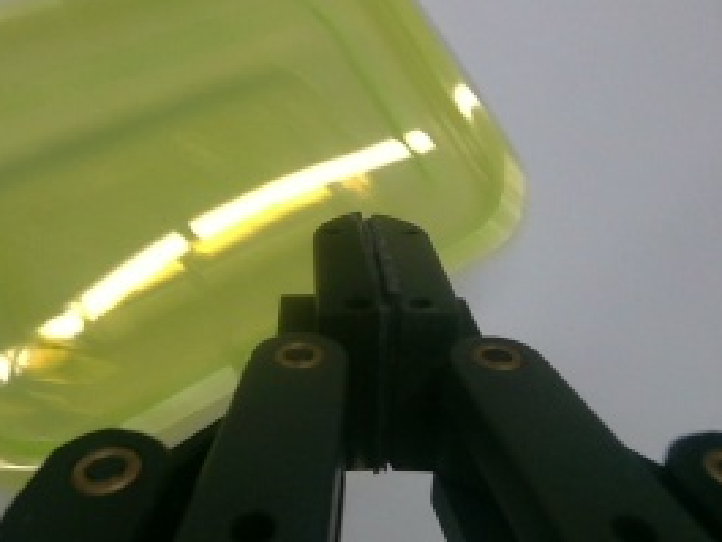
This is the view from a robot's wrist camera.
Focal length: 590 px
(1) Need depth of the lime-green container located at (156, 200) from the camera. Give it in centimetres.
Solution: About 18.3 cm
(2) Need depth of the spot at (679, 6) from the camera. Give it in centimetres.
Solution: About 28.3 cm
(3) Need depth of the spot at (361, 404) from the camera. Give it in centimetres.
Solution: About 8.6 cm
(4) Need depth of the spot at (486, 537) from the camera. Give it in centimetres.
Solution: About 7.2 cm
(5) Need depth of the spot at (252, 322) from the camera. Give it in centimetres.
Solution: About 18.1 cm
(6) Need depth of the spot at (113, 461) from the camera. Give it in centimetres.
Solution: About 6.0 cm
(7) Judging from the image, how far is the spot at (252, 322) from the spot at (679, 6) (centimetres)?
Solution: About 24.9 cm
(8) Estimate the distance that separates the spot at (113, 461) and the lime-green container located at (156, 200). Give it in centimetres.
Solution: About 13.6 cm
